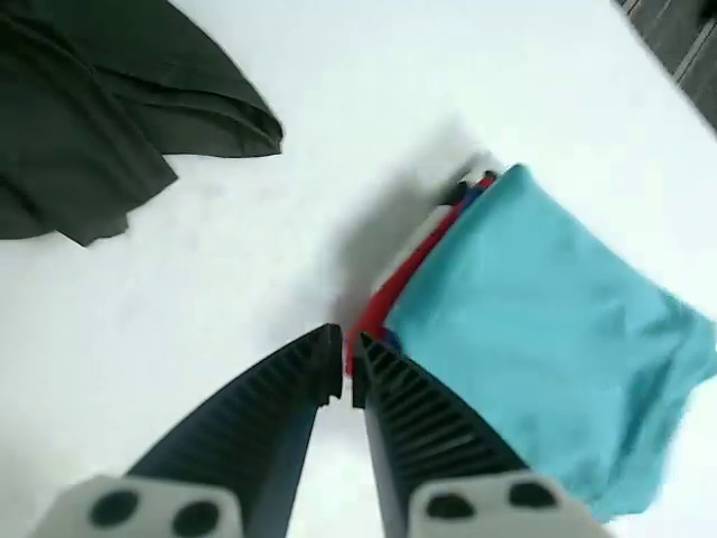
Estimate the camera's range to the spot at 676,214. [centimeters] 38.3 centimeters
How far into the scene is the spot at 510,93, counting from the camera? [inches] 13.2 inches
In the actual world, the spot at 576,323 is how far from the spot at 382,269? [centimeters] 11.2 centimeters
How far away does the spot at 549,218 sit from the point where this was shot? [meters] 0.268 meters
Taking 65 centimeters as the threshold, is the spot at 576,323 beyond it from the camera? no
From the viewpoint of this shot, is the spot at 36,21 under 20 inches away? yes
